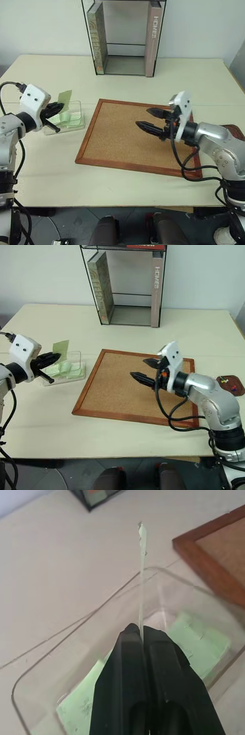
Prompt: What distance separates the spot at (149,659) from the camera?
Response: ~7.0 centimeters

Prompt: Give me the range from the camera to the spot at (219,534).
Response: ~24.9 centimeters

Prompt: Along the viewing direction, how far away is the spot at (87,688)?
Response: ~18.9 centimeters

